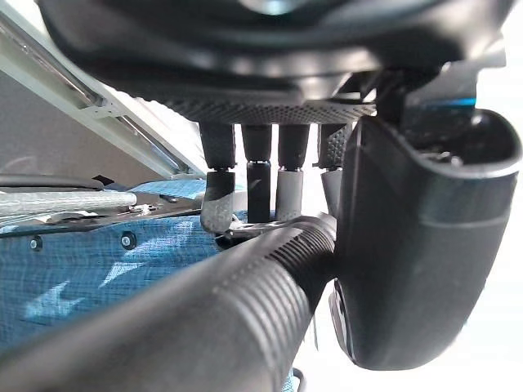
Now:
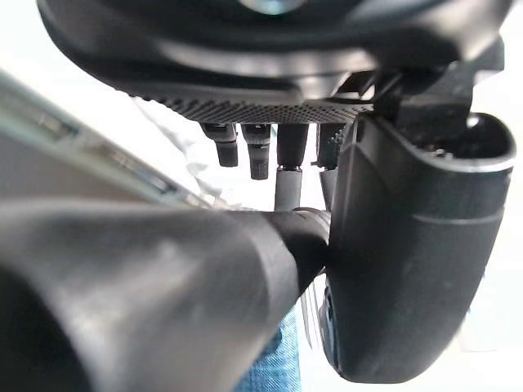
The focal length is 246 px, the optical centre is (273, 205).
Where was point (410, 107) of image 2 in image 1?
on the gripper
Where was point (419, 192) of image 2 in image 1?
on the gripper
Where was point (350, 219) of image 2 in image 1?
on the gripper
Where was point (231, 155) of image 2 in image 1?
on the gripper
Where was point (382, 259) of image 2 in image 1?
on the gripper
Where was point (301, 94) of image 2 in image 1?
on the gripper
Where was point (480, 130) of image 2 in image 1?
on the gripper
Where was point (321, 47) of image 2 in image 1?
on the gripper
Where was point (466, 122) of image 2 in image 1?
on the gripper
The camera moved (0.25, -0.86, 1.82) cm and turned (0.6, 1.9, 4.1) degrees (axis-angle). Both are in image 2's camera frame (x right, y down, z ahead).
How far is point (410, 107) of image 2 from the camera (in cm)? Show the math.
Match in image 1: it moves with the camera, so can't triangulate
Estimated depth ≈ 5.0 cm
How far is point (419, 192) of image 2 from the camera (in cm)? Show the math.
Match in image 1: it moves with the camera, so can't triangulate
Estimated depth ≈ 4.6 cm
